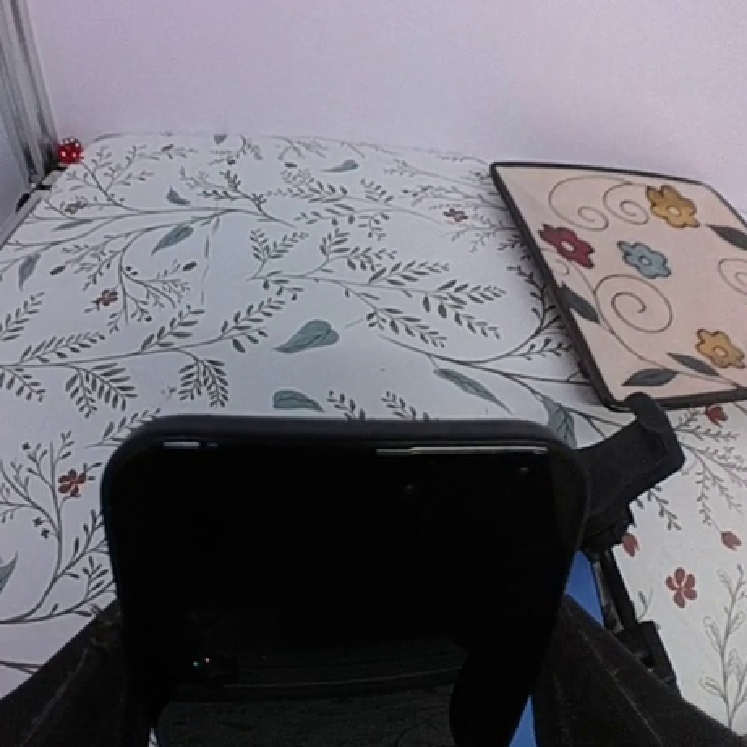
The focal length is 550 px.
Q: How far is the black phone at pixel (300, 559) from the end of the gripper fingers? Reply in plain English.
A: I'd put it at 2.9 cm.
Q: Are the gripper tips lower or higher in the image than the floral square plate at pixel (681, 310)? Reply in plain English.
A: The gripper tips are lower in the image.
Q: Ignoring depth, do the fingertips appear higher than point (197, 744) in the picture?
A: Yes.
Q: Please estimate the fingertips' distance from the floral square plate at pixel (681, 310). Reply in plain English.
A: About 28.9 cm straight-line.
